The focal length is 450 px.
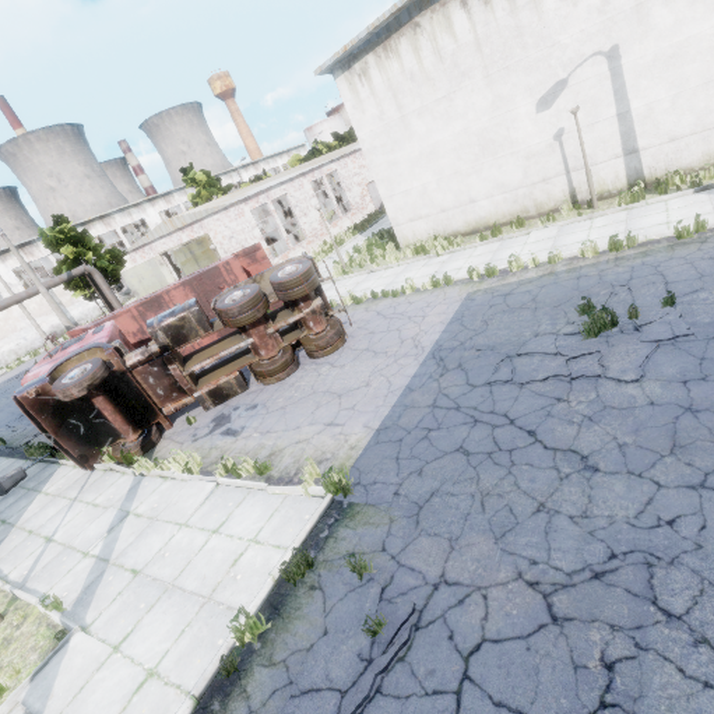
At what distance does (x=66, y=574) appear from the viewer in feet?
29.6

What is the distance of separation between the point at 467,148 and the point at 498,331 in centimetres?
971

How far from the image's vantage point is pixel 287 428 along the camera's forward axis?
34.0 feet

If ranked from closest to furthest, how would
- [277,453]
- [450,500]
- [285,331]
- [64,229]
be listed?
[450,500] < [277,453] < [285,331] < [64,229]

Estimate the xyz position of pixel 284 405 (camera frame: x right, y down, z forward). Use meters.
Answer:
(-1.81, 1.20, 11.46)

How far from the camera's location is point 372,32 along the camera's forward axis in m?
15.5

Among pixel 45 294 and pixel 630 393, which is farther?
pixel 45 294

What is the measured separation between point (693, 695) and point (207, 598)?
19.4 feet

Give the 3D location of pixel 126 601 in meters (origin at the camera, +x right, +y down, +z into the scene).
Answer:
(-3.69, 3.91, 7.60)

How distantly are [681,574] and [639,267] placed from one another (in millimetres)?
7718

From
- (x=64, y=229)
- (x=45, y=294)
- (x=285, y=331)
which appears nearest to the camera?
(x=285, y=331)

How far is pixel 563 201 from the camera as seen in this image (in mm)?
15737

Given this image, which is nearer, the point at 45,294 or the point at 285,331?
the point at 285,331

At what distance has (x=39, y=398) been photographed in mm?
11663

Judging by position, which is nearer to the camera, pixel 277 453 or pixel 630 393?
pixel 630 393

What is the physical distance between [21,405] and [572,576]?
1285 centimetres

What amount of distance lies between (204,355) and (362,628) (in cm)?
925

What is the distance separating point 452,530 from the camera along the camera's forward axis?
6.02 metres

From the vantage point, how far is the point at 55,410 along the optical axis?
469 inches

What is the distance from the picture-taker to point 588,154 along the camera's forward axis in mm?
14522

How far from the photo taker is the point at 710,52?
1172 cm

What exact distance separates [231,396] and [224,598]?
7.23 m

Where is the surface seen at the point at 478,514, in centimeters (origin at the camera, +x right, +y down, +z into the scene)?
(163, 209, 604)
